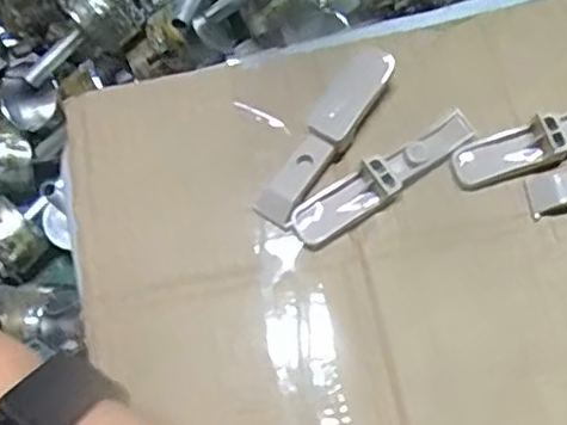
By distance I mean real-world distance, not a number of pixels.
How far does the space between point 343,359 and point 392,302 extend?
35 mm

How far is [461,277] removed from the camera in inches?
13.16

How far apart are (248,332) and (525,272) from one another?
0.437 feet

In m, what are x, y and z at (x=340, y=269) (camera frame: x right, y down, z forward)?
(0.027, 0.027, 0.340)

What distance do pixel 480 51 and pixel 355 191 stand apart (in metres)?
0.107

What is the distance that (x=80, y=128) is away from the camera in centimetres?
37.8

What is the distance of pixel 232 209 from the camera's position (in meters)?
0.352

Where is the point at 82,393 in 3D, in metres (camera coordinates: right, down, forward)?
(-0.064, 0.057, 0.229)

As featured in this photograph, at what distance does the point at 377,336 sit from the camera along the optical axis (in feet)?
1.082

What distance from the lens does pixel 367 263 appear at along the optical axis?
340 millimetres

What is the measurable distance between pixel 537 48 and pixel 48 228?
470mm

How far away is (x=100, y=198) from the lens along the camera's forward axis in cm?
36.1

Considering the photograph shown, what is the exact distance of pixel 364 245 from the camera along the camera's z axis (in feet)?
1.123

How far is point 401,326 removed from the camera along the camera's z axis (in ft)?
1.083

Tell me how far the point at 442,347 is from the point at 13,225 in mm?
450

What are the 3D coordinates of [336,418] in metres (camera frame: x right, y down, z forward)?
(0.024, 0.092, 0.318)

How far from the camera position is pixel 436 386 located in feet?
1.043

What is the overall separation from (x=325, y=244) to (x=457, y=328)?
74 millimetres

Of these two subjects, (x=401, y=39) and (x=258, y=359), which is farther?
(x=401, y=39)

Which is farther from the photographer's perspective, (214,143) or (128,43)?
(128,43)

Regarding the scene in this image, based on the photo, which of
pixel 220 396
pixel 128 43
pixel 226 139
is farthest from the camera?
pixel 128 43

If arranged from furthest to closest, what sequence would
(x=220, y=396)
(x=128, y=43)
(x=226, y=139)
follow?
(x=128, y=43) > (x=226, y=139) > (x=220, y=396)

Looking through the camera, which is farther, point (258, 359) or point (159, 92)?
point (159, 92)
